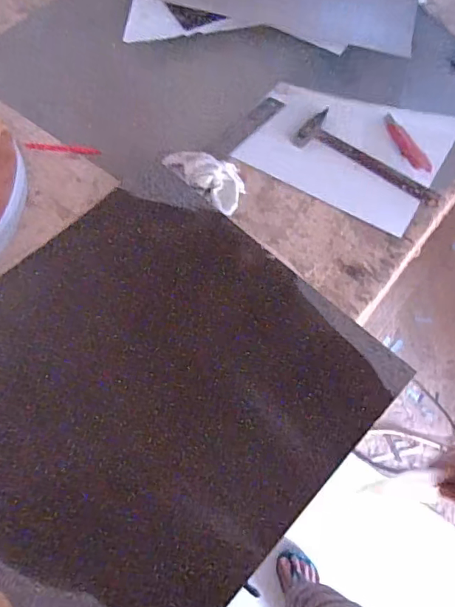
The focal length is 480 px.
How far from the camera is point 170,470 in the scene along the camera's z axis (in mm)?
570

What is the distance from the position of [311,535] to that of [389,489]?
0.265 m

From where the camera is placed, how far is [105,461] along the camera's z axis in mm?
567

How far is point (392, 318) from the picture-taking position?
1.556 meters

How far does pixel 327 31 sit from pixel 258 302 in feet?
2.132

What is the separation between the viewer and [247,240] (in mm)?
692

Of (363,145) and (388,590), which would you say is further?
(388,590)

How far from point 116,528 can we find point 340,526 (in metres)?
1.062

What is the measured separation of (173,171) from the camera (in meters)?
0.796

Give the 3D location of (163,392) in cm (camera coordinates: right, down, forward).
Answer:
(-8.0, 11.1, 60.4)

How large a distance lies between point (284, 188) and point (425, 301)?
88.8 cm

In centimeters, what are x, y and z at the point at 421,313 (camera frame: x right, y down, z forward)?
(61.7, 3.2, 153.5)

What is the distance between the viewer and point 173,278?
2.131 feet

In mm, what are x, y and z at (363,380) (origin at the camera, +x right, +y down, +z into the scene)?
(172, 98, 611)

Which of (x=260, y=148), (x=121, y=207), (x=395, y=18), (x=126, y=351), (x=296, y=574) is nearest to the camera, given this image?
(x=126, y=351)

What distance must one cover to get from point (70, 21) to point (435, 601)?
1.655m

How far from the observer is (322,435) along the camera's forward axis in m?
0.592

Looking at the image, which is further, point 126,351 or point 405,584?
point 405,584

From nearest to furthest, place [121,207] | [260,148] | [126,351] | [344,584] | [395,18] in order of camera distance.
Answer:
[126,351], [121,207], [260,148], [395,18], [344,584]

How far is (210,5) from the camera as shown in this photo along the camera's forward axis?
0.977m

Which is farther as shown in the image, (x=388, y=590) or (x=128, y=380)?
(x=388, y=590)

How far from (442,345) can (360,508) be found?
0.558m

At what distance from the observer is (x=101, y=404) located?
23.29 inches
